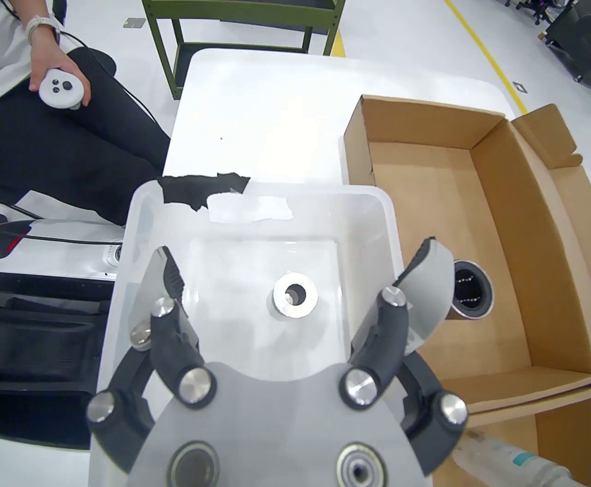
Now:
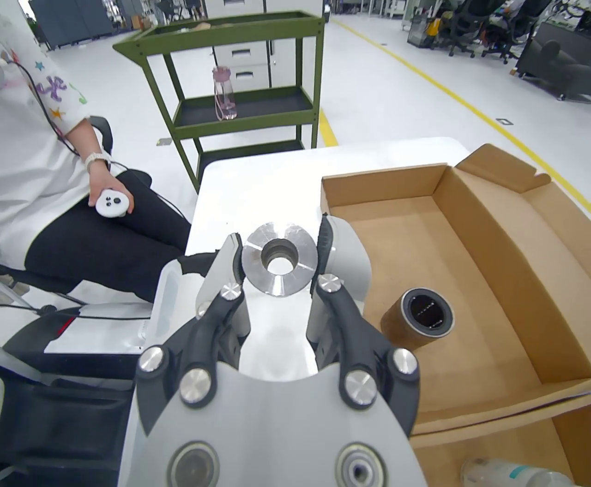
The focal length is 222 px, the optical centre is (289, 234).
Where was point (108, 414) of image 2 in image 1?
[74, 337]
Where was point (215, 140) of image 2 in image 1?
[200, 28]
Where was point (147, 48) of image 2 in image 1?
out of view
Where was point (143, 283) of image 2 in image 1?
[107, 202]
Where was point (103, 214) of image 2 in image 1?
[48, 103]
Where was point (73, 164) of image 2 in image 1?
[11, 31]
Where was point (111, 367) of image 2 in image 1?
[73, 290]
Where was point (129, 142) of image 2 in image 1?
[89, 18]
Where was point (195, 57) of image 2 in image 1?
out of view
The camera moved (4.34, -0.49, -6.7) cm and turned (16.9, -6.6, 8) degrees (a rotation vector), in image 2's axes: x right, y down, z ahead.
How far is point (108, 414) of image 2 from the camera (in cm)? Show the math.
Match in image 1: (74, 337)
Lens distortion: too large to triangulate
Depth: about 48.1 cm
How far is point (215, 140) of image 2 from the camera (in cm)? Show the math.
Match in image 1: (200, 28)
Lens distortion: too large to triangulate
Depth: about 169.1 cm
